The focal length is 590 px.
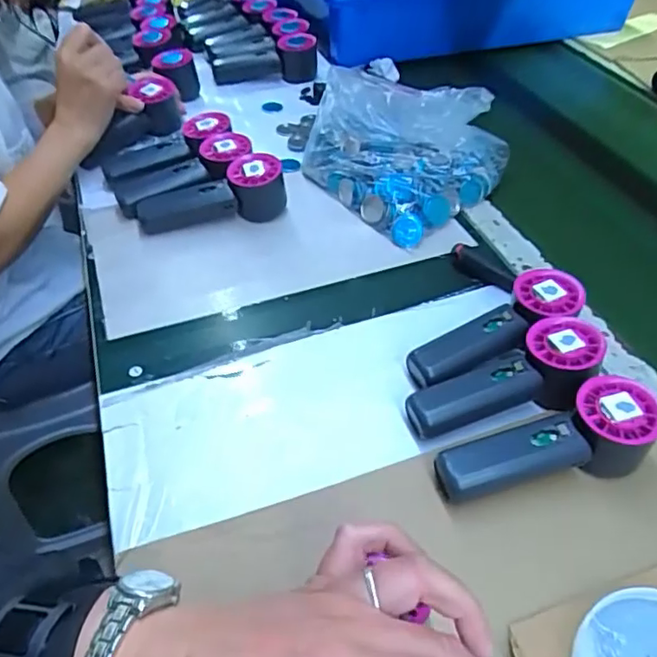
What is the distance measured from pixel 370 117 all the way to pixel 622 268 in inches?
13.15

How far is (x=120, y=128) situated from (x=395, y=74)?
1.438 ft

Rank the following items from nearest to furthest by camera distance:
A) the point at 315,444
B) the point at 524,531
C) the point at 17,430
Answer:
1. the point at 524,531
2. the point at 315,444
3. the point at 17,430

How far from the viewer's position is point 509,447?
1.315 ft

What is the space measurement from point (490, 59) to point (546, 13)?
17.5cm

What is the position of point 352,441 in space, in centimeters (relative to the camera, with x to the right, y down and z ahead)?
(1.9, 8.5, 44.4)

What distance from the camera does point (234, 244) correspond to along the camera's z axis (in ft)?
2.06

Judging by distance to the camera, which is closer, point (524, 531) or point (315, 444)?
point (524, 531)

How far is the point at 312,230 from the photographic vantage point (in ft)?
2.12

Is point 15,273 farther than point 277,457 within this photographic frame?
Yes

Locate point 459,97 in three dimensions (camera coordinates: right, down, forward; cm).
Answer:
(15.3, -27.1, 68.2)

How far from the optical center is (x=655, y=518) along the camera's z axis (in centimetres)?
39.7

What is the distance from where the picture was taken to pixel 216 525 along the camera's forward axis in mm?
395

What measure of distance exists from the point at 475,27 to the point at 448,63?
11.1 cm

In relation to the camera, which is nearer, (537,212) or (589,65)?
(537,212)

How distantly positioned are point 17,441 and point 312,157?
573 mm

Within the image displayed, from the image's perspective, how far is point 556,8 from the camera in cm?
104.0

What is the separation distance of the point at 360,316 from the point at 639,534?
27.8 centimetres

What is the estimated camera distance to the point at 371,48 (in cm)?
103.3

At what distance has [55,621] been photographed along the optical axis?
267 millimetres

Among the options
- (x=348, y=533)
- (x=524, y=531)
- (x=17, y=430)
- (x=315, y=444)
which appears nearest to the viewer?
(x=348, y=533)

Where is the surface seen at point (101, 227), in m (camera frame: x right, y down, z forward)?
(-0.251, -0.112, 0.653)

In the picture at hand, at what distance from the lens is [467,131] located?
2.183 ft
